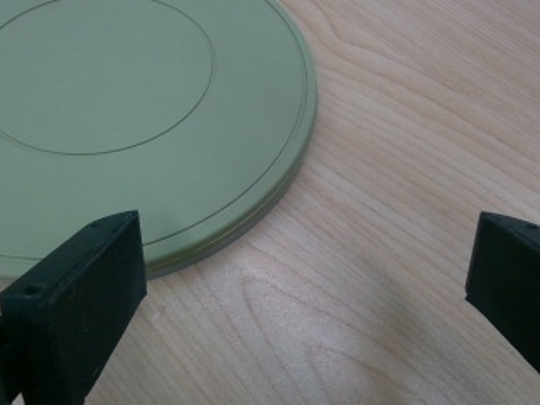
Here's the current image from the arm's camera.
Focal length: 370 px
[INFO] plate (x, y): <100, 108>
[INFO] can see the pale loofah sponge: N
